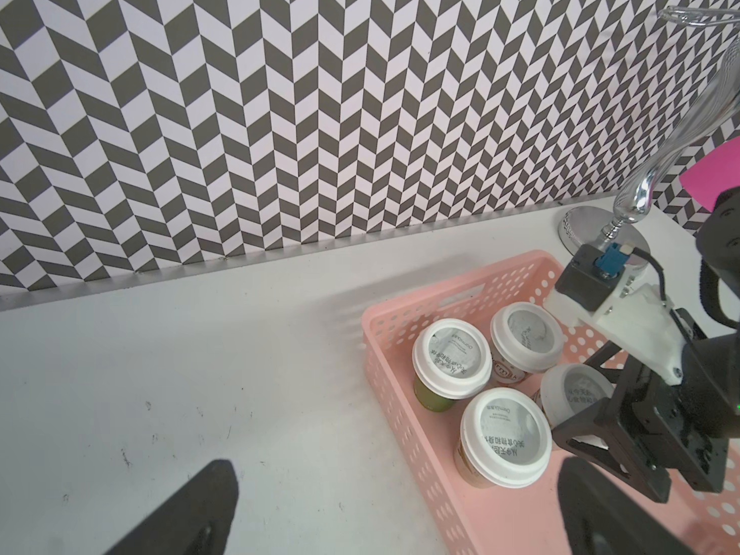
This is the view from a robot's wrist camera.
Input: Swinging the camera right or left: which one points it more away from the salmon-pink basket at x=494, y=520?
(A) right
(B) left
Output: (B)
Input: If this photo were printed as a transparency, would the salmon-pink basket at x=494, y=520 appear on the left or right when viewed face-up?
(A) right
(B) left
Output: (A)
